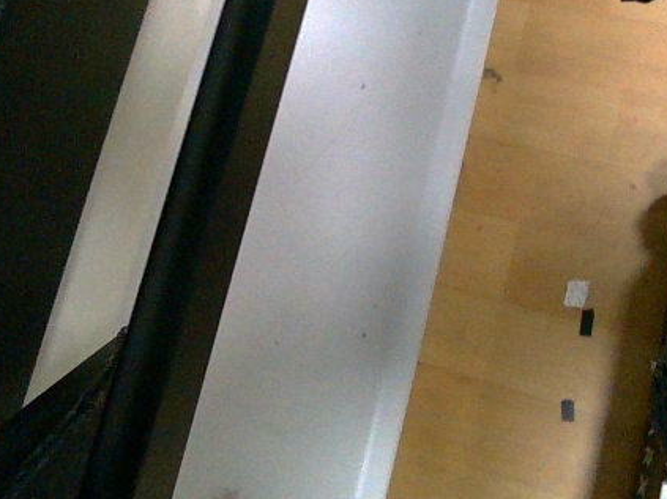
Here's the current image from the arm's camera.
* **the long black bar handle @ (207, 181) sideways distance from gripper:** left: 2.5 centimeters
